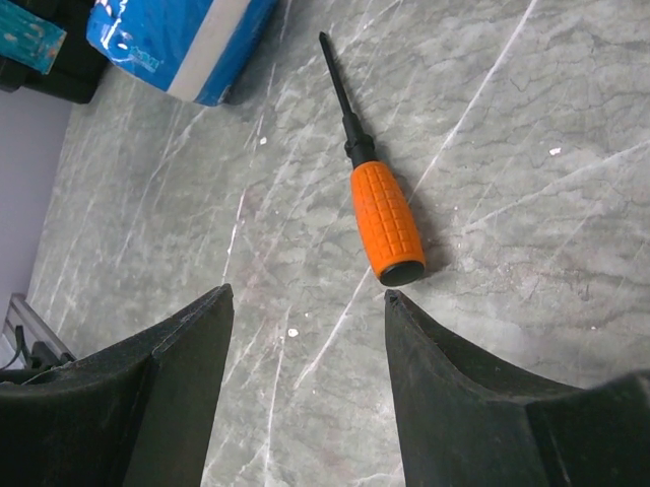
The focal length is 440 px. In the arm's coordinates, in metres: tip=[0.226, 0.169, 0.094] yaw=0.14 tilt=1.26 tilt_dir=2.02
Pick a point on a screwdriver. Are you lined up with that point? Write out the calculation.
Screwdriver: at (384, 217)
Spot straight below the gripper: (434, 315)
Offset right in the picture ≈ -0.008 m
Offset up in the picture ≈ 0.044 m
Picture right, in the arm's axes = (cos(yaw), sin(yaw)) = (cos(0.14), sin(0.14)) = (0.990, 0.140)
Picture up, in the arm's axes = (-sin(yaw), cos(yaw)) = (-0.140, 0.990)
Move = offset right × picture right + offset up × picture up = -0.008 × (0.990, 0.140) + 0.044 × (-0.140, 0.990) = (-0.014, 0.042) m
Target = tip + move = (0.226, 0.169) + (-0.014, 0.042) = (0.212, 0.211) m
Length of the move = √((-0.014)² + 0.042²) = 0.044 m
Lined up (within 0.02 m)? 0.044 ≥ 0.02, so no
